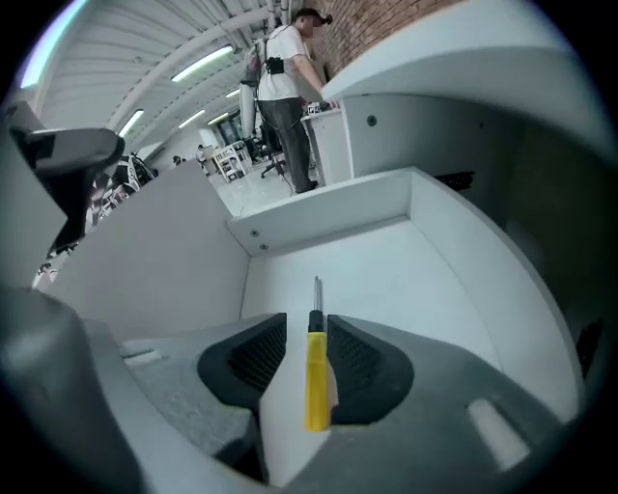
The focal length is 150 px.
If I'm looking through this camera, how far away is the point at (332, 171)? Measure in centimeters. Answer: about 72.0 cm
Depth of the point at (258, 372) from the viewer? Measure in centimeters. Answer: about 6.6 cm
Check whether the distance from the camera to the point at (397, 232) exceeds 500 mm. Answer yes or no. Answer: no
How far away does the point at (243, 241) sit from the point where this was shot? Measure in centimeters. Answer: about 23.8 cm
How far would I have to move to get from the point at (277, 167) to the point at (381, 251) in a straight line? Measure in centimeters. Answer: about 231.8 cm
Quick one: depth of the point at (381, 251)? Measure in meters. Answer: about 0.184 m
